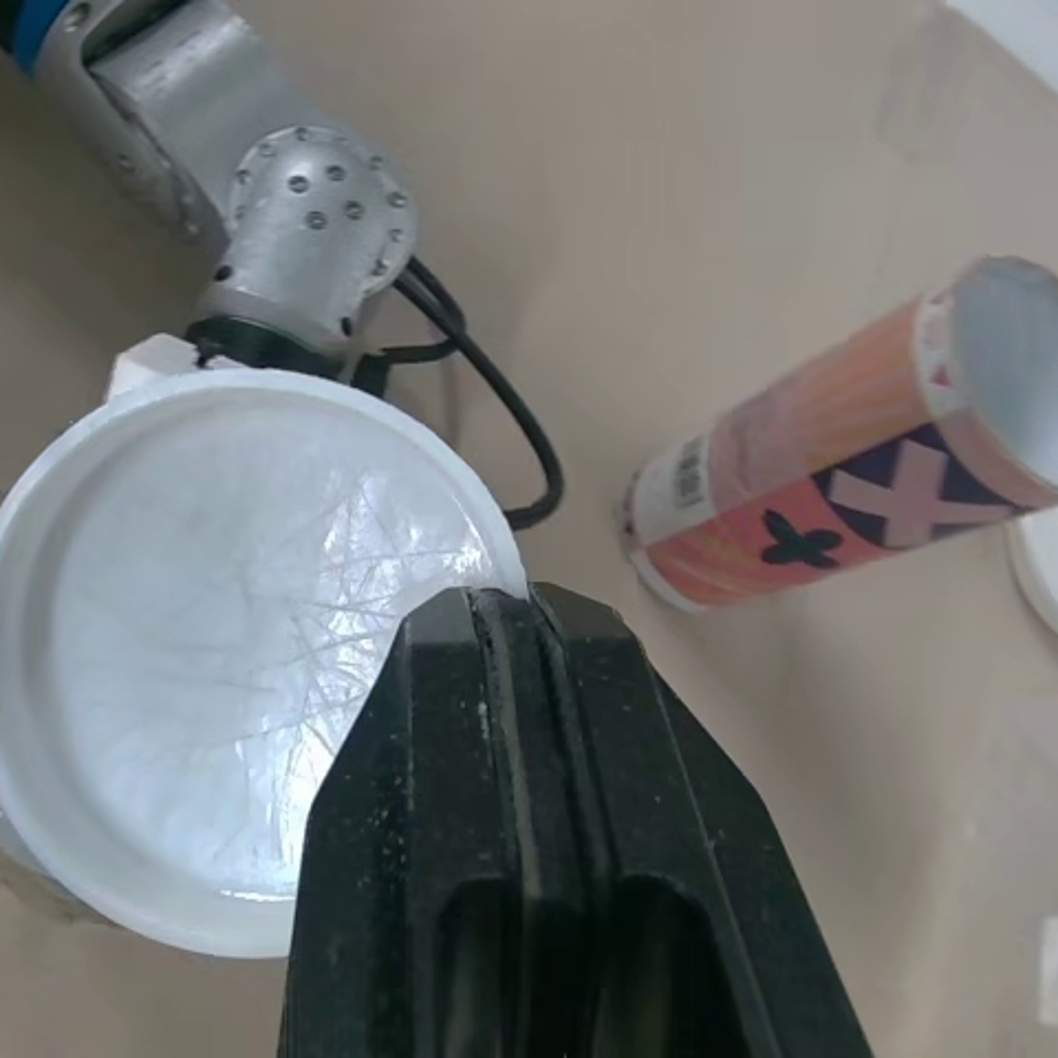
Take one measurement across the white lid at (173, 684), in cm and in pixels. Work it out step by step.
True size ≈ 6.7 cm
Edges: (50, 870), (365, 396)
Size in the image = sqrt((365 - 50)^2 + (870 - 396)^2) = 569 px
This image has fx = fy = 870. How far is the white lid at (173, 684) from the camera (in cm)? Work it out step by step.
Depth = focal length * true size / size in the image = 870 * 6.7 / 569 = 10.2 cm
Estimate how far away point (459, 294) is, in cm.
33.2
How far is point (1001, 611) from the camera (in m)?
0.404
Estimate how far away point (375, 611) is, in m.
0.112
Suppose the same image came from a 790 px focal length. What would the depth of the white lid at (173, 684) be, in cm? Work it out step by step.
Depth = focal length * true size / size in the image = 790 * 6.7 / 569 = 9.3 cm
